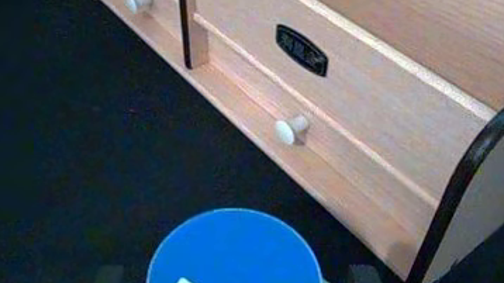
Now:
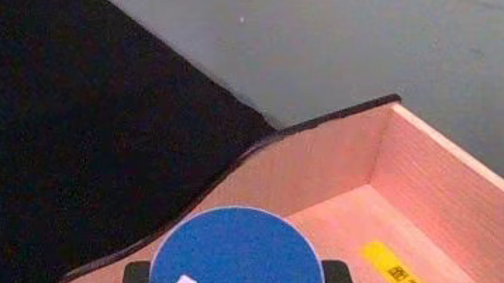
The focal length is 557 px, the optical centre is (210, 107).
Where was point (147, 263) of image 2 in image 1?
on the gripper
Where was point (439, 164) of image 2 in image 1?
out of view
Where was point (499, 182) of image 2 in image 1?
out of view
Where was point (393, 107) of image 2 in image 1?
out of view
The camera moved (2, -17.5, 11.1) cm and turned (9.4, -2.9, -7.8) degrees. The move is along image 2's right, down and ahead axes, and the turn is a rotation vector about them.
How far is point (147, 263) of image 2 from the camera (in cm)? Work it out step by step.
In image 1: it moves with the camera, so can't triangulate
Depth by eye ≈ 15.5 cm
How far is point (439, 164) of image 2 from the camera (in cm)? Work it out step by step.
In image 1: out of view, so can't triangulate
Depth by eye ≈ 25.9 cm
